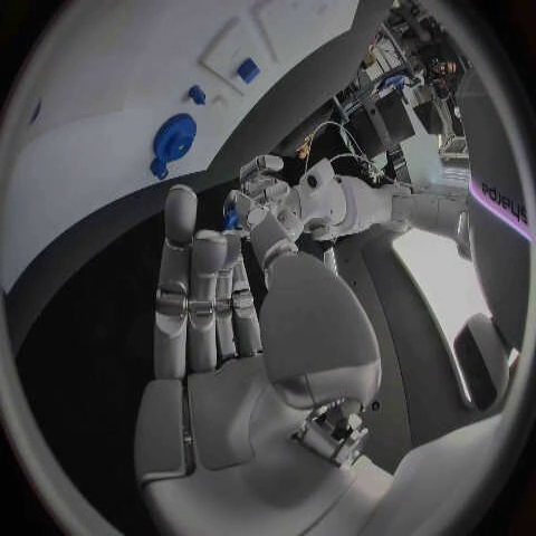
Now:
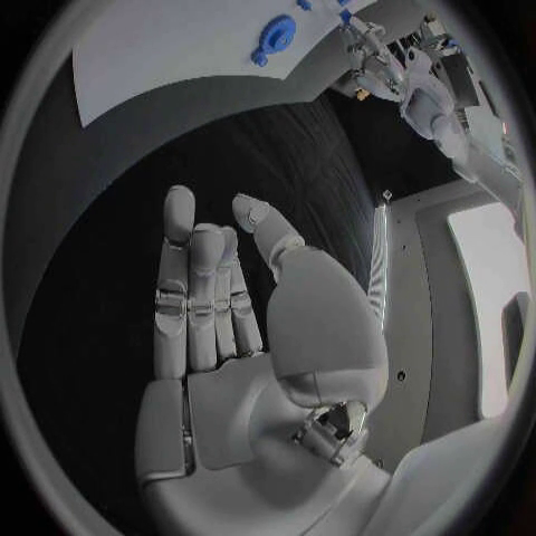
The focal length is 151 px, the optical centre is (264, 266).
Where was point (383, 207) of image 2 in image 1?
[331, 250]
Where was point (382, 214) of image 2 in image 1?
[330, 257]
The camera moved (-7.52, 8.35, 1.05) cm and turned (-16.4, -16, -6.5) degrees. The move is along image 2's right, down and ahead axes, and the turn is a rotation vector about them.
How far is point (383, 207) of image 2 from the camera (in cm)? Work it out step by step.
Match in image 1: (331, 250)
Lens distortion: too large to triangulate
Estimated depth ≈ 208.2 cm
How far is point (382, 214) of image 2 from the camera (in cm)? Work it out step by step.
Match in image 1: (330, 257)
Lens distortion: too large to triangulate
Estimated depth ≈ 202.5 cm
